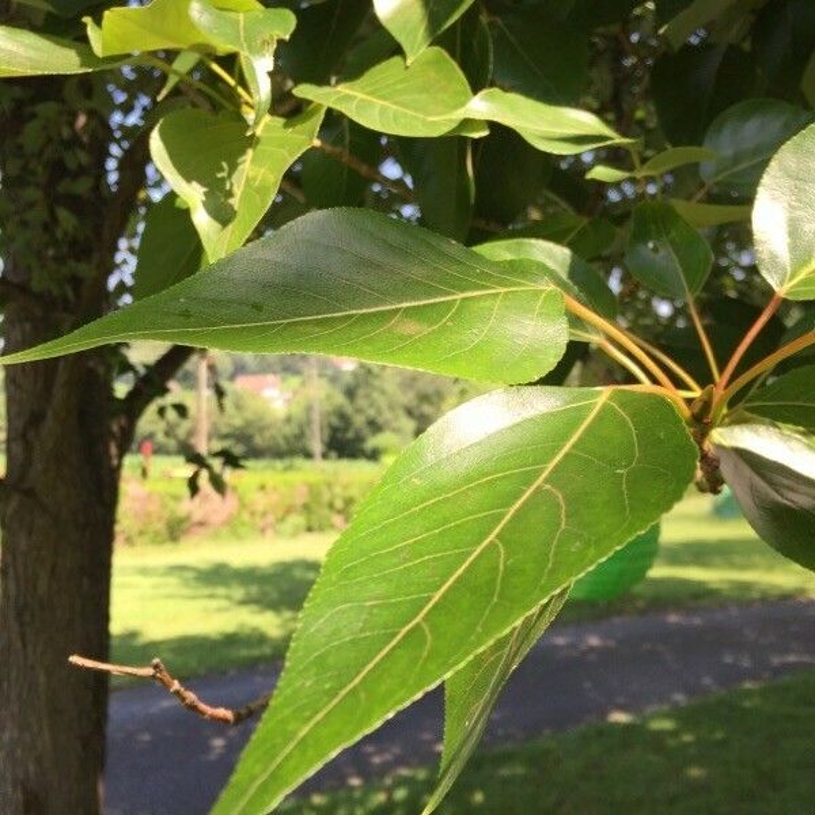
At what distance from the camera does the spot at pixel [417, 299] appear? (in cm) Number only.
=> 83.5
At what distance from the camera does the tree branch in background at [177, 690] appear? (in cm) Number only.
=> 88.5
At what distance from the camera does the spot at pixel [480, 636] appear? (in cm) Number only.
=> 66.4
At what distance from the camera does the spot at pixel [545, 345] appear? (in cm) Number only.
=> 82.3
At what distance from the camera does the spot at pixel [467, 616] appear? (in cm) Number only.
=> 67.5
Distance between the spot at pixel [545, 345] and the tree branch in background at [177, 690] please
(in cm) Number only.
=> 28.7
